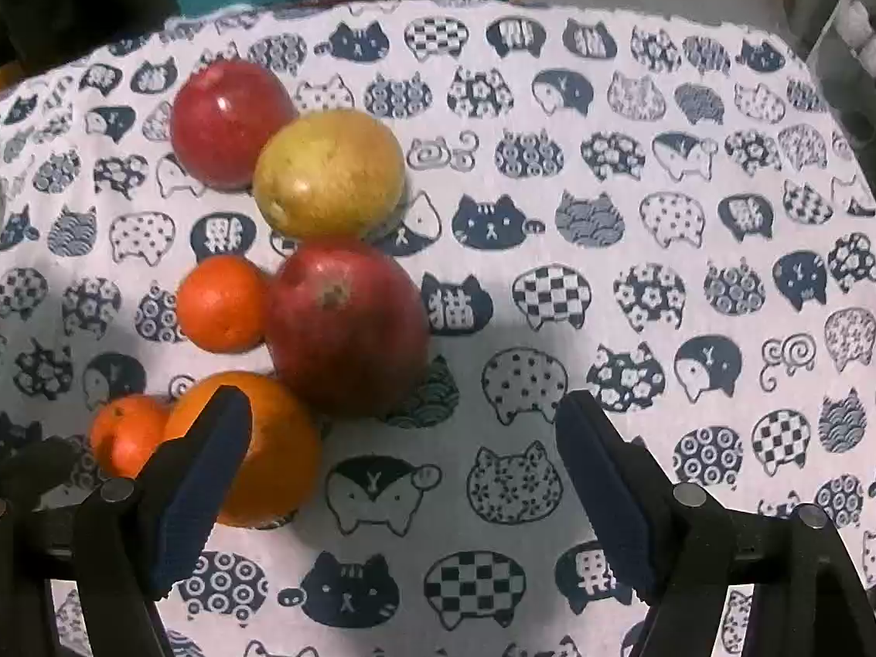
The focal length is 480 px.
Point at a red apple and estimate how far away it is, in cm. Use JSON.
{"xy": [226, 113], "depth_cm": 21.5}
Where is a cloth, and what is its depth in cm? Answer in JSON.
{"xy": [642, 214], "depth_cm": 24.2}
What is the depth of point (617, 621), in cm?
14.2
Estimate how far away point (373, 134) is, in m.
0.205
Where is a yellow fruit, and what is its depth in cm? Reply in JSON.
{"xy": [328, 175], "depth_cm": 19.1}
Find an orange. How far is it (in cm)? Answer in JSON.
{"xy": [221, 297], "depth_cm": 19.7}
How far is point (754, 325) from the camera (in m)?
0.204
